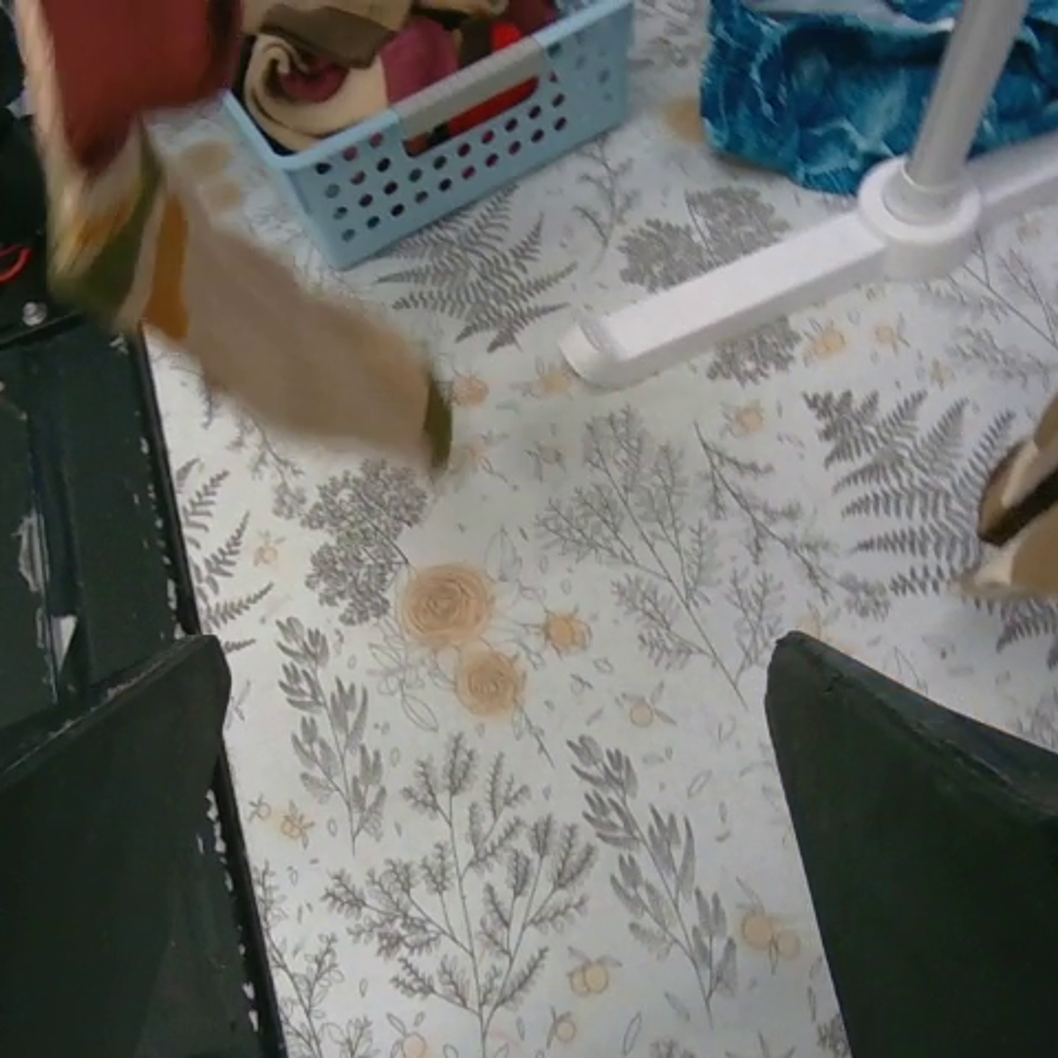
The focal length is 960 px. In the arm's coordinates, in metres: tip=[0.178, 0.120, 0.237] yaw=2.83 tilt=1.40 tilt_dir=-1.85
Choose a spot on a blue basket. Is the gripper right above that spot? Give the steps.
Blue basket: at (373, 192)
Where the gripper would land: (602, 901)
Offset right in the image ≈ -0.097 m
Offset up in the image ≈ 0.342 m
Image right, in the arm's axes = (cos(yaw), sin(yaw)) = (cos(2.83), sin(2.83)) = (-0.952, 0.307)
Image up, in the arm's axes = (-sin(yaw), cos(yaw)) = (-0.307, -0.952)
Move = offset right * image right + offset up * image up = -0.097 * (-0.952, 0.307) + 0.342 * (-0.307, -0.952) = (-0.013, -0.355) m
Target = tip + move = (0.178, 0.120) + (-0.013, -0.355) = (0.165, -0.235) m
Length of the move = sqrt((-0.013)^2 + (-0.355)^2) = 0.355 m
Lined up (within 0.02 m)? 0.355 >= 0.02, so no
